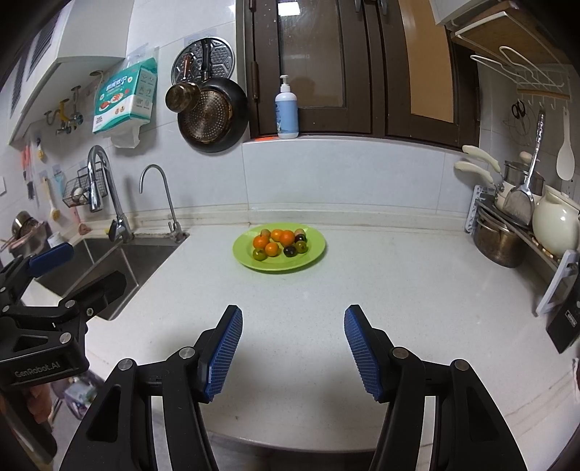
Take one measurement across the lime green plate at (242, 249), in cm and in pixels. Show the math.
Physical size ≈ 21.8 cm
Opposite edges: (232, 246), (324, 246)
Size in the image = 324 - 232 = 92 px
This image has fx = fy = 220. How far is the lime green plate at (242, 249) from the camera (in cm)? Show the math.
Distance from the camera = focal length * physical size / size in the image = 220 * 21.8 / 92 = 52.1 cm
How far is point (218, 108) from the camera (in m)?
0.47
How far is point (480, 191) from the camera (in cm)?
48.2
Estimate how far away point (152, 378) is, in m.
0.06
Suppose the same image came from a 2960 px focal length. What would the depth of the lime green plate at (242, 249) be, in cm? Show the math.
Distance from the camera = focal length * physical size / size in the image = 2960 * 21.8 / 92 = 701.4 cm
